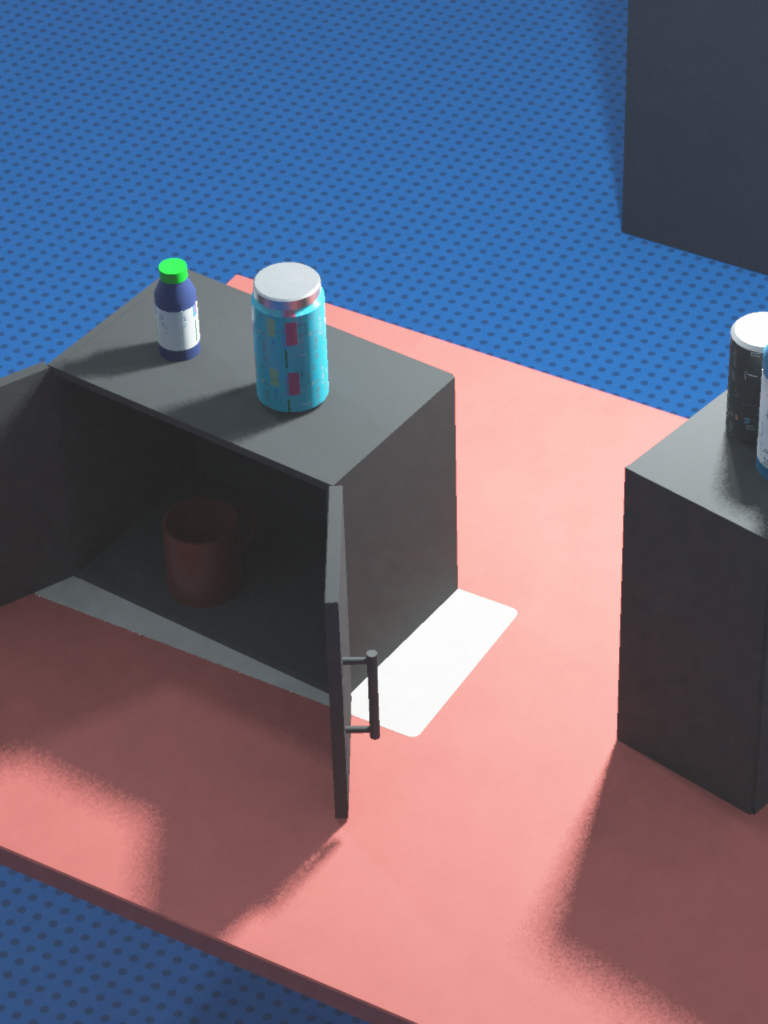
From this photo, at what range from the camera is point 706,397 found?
15.851ft

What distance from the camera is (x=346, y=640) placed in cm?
321.1

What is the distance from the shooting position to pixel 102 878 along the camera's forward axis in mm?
3146

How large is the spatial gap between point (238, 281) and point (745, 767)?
3.746 feet

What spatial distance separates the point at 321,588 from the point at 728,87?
173.8cm

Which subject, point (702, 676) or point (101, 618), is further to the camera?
point (101, 618)

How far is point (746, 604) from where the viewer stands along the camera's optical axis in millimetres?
3027

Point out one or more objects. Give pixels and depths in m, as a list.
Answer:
- bottle [176, 312]: 3.287 m

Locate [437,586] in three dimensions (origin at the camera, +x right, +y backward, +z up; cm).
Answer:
(6.0, -343.8, -8.4)

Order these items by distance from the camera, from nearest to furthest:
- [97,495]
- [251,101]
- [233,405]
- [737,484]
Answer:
1. [737,484]
2. [233,405]
3. [97,495]
4. [251,101]

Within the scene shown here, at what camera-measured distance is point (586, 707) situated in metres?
3.327

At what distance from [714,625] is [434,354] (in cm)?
86.6

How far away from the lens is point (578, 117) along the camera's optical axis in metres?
5.485

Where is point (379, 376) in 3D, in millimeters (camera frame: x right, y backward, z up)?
(-5, -3298, 147)

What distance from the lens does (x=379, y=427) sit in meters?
3.228

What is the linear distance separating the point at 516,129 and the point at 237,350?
7.262 ft

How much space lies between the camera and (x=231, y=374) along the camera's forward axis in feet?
10.854

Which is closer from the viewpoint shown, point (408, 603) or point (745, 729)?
point (745, 729)
